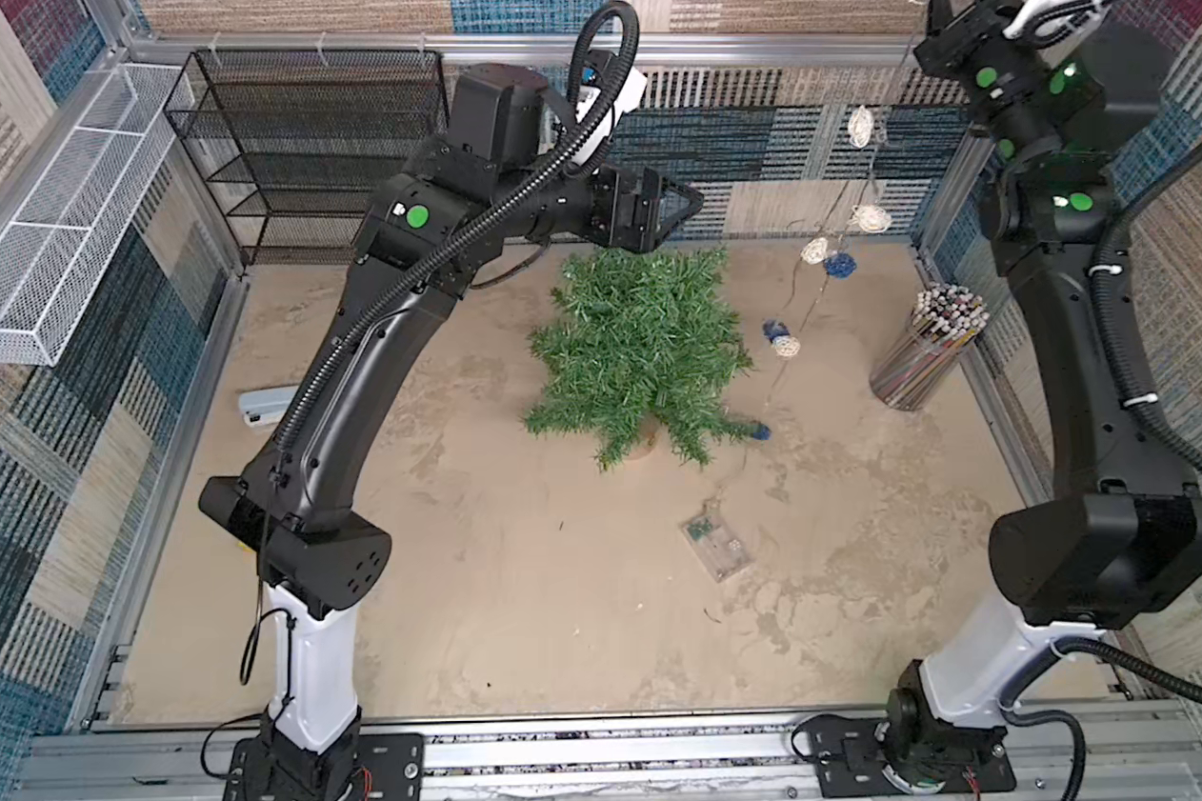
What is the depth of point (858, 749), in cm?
75.6
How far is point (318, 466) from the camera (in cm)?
46.4
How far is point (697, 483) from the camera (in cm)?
95.2
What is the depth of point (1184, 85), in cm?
75.4
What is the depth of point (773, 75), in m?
1.036
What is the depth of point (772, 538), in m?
0.909
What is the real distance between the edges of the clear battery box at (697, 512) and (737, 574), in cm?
8.5
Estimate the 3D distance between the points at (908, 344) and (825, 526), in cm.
26.2
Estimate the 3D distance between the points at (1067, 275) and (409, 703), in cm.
75.2
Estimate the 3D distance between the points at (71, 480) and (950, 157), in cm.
130.9
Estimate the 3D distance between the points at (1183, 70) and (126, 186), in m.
1.126
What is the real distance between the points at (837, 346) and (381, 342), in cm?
84.5
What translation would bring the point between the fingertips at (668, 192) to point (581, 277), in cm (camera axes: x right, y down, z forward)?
-7.4, 7.0, 12.5
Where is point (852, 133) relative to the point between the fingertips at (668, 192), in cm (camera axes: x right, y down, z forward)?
17.8, -6.1, 2.9
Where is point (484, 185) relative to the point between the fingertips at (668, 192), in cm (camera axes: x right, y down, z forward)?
-15.1, 2.1, -15.1
